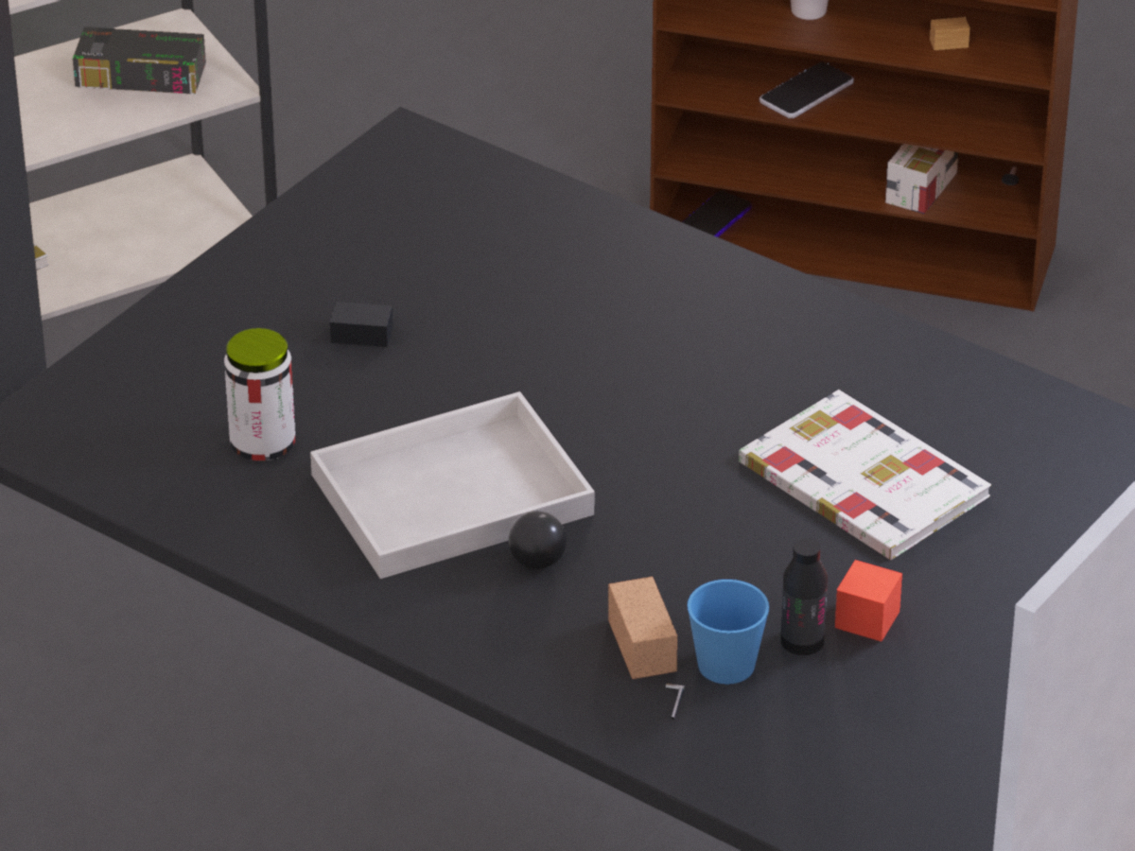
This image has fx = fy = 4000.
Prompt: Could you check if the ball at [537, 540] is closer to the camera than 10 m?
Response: yes

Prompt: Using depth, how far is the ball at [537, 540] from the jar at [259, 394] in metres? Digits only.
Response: 0.39

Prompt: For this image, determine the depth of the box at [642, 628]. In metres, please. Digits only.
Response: 4.44

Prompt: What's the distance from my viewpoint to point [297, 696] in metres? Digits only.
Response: 5.75

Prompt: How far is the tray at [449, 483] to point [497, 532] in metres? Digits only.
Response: 0.12

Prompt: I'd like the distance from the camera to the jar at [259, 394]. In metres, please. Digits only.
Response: 4.69

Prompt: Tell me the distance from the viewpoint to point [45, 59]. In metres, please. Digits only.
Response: 6.50

